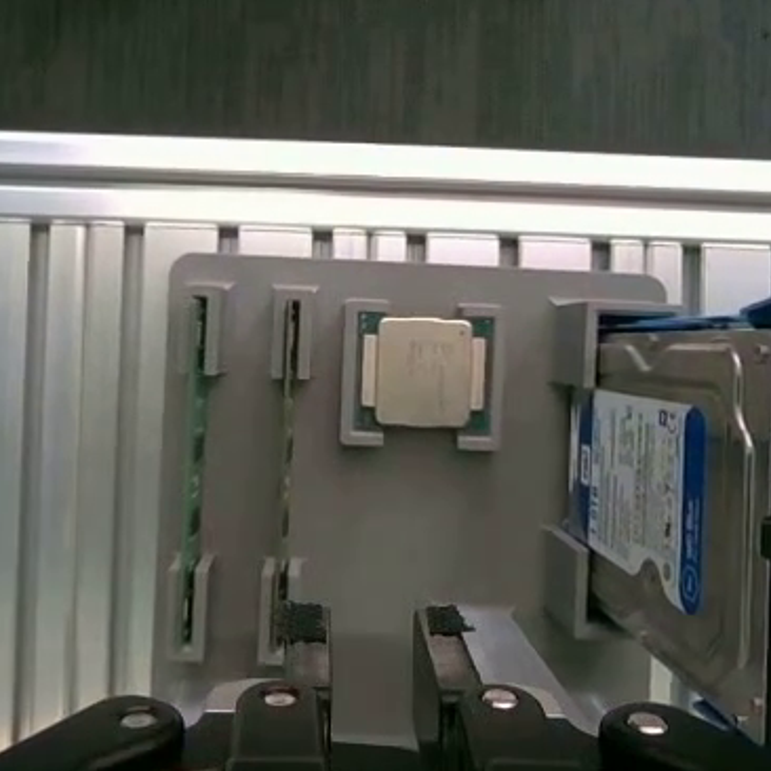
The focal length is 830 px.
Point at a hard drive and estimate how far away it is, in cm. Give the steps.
Location: (668, 500)
Opposite edges: (707, 702), (717, 329)
Size in the image = √((717 - 707)² + (702 - 329)²) = 373 px
True size ≈ 10.0 cm
Distance from the camera = focal length · true size / size in the image = 830 · 10.0 / 373 = 22.3 cm
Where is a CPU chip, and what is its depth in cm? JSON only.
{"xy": [418, 376], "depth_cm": 33.1}
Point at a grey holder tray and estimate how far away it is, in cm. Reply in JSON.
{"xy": [376, 544], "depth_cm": 34.1}
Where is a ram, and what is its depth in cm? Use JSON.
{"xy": [287, 493], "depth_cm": 33.8}
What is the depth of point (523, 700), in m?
0.107
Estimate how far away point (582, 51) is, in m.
1.222
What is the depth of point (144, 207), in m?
0.352
